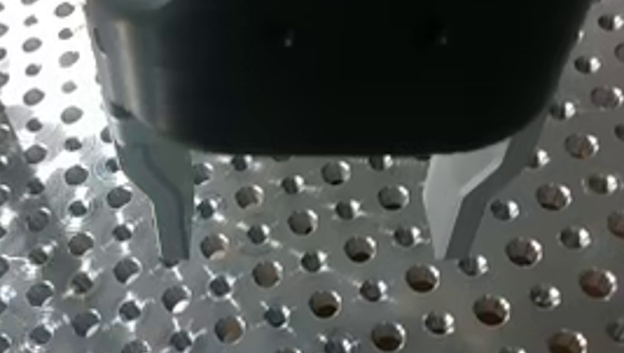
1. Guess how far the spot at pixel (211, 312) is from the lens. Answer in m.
about 0.20 m
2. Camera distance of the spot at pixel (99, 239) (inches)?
about 9 in
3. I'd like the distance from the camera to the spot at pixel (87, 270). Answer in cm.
about 22 cm
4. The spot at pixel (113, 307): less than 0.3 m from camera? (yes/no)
yes
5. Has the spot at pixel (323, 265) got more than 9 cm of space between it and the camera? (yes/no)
yes
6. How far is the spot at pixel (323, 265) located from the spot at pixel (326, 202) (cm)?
about 2 cm
